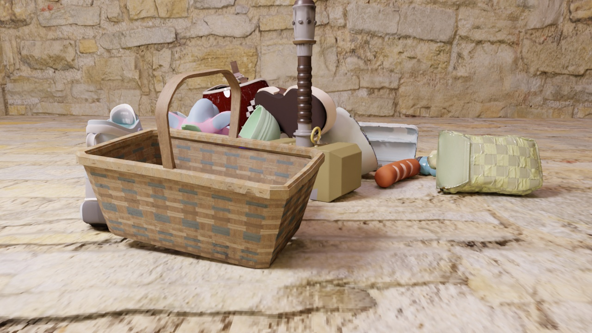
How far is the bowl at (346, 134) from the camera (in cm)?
89.1
